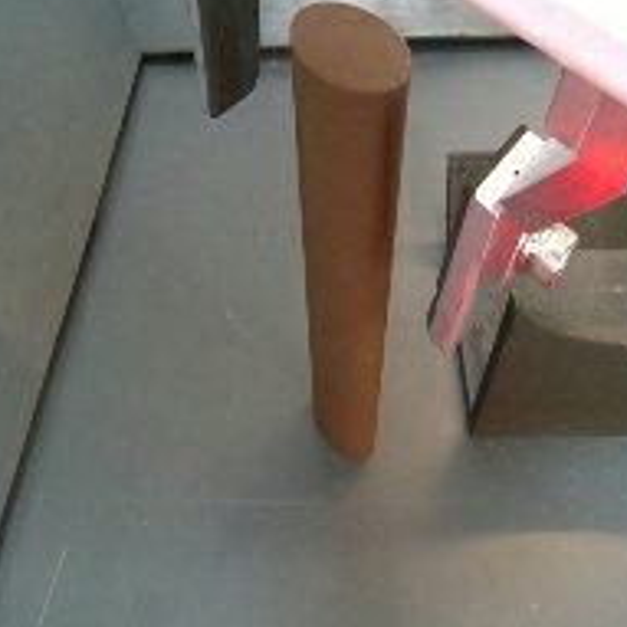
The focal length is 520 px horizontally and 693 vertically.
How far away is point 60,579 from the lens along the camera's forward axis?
8.57 inches

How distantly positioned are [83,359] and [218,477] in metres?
0.091

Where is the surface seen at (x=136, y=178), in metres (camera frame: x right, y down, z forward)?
(-0.115, -0.065, 0.326)

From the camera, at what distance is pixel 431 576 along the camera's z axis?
0.214 meters

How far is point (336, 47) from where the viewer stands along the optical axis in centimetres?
12.3

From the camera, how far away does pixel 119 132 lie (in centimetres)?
34.6

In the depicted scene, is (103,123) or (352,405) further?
(103,123)

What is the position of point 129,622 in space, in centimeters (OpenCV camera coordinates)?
(-7.5, 9.5, 21.0)

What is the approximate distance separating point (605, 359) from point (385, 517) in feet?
0.326

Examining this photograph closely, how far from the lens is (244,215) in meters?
0.308

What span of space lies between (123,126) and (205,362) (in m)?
0.164

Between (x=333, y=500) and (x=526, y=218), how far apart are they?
0.498 ft

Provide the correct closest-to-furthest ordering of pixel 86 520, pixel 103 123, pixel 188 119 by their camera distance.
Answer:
pixel 86 520 < pixel 103 123 < pixel 188 119

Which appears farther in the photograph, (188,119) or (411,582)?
(188,119)

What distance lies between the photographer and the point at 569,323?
0.191 metres

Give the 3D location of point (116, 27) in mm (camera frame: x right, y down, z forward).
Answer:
(-143, -155, 361)

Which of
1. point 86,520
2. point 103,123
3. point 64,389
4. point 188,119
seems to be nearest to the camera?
point 86,520

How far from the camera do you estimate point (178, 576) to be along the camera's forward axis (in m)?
0.217

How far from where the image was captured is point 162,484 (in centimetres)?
23.5

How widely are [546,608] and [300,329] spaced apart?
0.142 meters

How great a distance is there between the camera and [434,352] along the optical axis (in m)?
0.261

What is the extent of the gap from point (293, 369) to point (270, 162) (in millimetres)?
117

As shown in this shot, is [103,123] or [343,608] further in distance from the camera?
[103,123]
